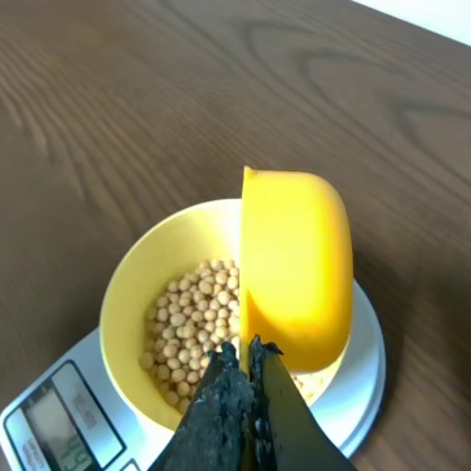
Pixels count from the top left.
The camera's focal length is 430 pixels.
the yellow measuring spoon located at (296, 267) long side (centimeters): 5.7
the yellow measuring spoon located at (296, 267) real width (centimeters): 3.1
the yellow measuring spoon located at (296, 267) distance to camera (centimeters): 11.0
